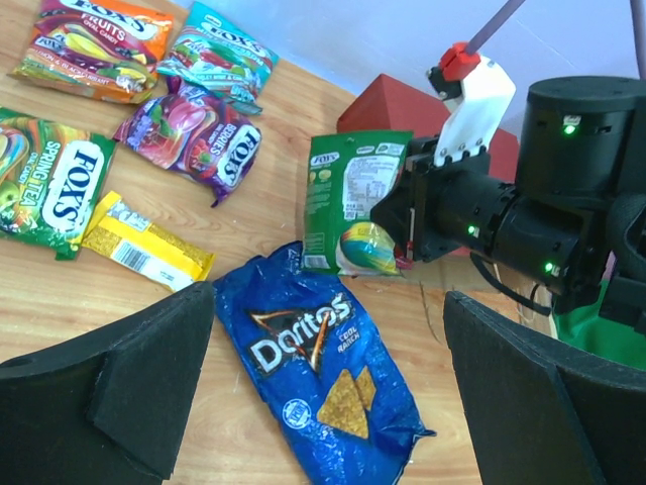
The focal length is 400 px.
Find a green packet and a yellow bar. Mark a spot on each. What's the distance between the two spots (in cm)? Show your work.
Green packet: pixel (353, 197), depth ≈ 42.0 cm
Yellow bar: pixel (141, 253), depth ≈ 38.8 cm
Difference in the image plane ≈ 21.9 cm
Depth difference = 42.0 − 38.8 = 3.2 cm
Distance = √(difference in the image plane² + depth difference²) = √(21.9² + 3.2²) = 22.1 cm
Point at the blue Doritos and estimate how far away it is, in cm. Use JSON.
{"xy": [318, 369], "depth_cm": 43.4}
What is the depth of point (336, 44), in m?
0.62
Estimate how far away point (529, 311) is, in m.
0.70
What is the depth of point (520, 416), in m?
0.09
